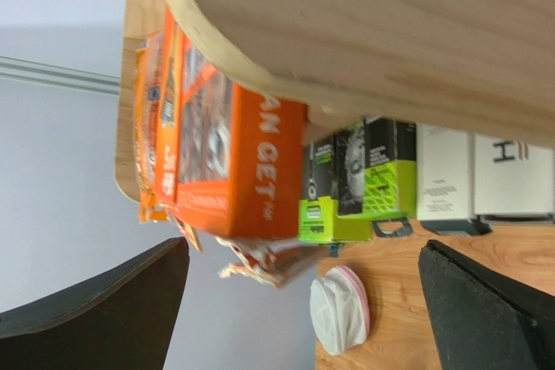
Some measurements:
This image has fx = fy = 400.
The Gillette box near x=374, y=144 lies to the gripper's right.
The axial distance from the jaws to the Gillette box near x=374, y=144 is 0.191m.
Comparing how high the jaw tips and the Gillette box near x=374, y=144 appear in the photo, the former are lower.
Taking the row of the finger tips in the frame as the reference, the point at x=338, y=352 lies below it.
